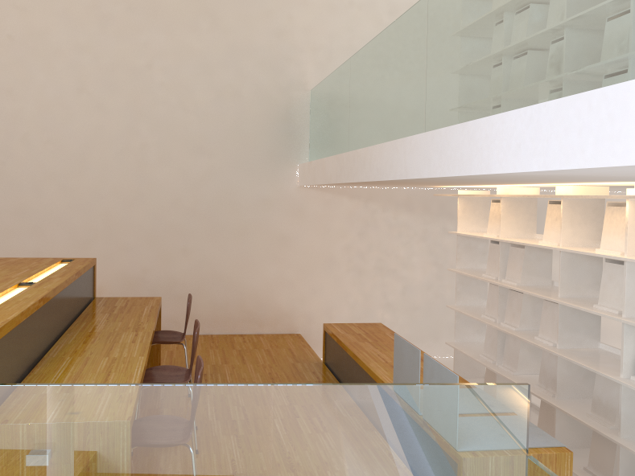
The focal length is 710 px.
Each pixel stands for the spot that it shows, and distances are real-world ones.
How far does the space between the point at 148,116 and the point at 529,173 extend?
523 cm

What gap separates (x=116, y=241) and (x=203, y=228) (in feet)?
2.88

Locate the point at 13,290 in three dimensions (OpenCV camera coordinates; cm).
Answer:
(-170, 29, 393)

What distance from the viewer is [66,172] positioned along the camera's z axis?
22.9ft

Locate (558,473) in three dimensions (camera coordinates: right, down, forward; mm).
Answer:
(1065, 1046, 3231)

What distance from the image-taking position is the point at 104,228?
7.08 m

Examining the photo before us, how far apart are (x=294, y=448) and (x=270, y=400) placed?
0.20 m

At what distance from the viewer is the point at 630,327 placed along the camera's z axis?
3931 mm

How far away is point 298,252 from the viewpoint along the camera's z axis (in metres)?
7.46

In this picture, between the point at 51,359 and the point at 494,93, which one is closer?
the point at 494,93

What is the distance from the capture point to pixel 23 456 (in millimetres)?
2525

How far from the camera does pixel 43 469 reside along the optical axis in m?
2.54

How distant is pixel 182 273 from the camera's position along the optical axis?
725 cm

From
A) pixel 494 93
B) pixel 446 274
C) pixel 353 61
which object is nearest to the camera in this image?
pixel 494 93

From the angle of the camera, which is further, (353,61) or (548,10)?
(353,61)

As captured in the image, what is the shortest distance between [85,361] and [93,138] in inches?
156

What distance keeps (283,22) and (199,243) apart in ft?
7.98

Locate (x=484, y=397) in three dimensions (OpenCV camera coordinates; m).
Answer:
(0.62, 0.59, 2.69)

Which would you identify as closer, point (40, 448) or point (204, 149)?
point (40, 448)

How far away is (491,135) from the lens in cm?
272

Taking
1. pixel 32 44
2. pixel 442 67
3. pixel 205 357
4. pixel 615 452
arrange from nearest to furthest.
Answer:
pixel 442 67
pixel 615 452
pixel 205 357
pixel 32 44

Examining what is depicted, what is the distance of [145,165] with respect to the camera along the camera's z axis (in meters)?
7.11

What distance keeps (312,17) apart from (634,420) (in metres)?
5.01
